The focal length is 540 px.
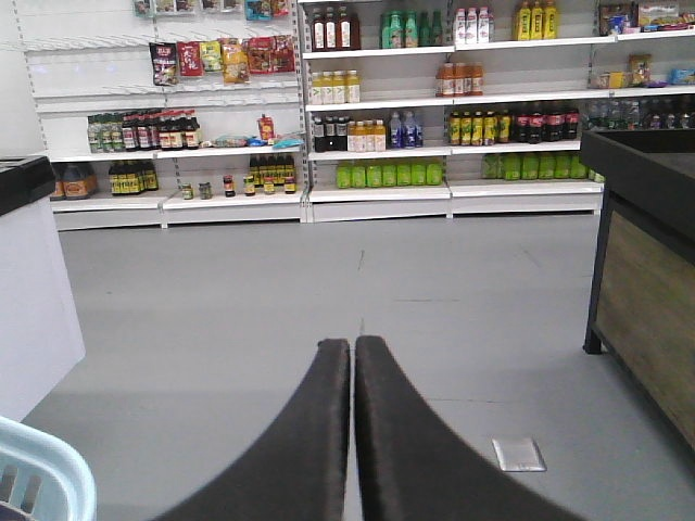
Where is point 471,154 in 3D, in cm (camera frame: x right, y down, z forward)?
(84.7, -58.9, 356.7)

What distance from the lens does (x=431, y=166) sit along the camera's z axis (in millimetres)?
3485

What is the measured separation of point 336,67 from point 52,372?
2.722 metres

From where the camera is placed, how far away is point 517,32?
127.21 inches

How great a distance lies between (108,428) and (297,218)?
2016mm

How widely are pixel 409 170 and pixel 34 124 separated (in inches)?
101.34

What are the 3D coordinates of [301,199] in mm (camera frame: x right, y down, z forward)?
(-273, -283, 3434)

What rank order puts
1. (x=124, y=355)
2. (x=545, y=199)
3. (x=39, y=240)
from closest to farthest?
1. (x=39, y=240)
2. (x=124, y=355)
3. (x=545, y=199)

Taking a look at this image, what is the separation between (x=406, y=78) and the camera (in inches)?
138.01

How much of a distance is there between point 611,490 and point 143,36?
3.511 meters

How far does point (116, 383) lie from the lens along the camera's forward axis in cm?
184.7

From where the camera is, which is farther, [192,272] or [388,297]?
[192,272]

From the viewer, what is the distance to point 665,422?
1379mm

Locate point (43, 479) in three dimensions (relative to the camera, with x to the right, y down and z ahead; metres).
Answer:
(-0.180, 0.142, 0.326)

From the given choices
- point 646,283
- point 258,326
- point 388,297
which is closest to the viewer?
point 646,283

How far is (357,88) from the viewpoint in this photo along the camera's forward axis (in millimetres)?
3244

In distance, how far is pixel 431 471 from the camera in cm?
6.9

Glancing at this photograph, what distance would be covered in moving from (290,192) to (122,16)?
1541mm

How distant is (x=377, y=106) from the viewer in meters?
3.271

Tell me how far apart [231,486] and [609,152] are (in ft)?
5.302

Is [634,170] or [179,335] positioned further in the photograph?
[179,335]

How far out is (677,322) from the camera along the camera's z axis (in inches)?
51.50

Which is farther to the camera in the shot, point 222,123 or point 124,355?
point 222,123
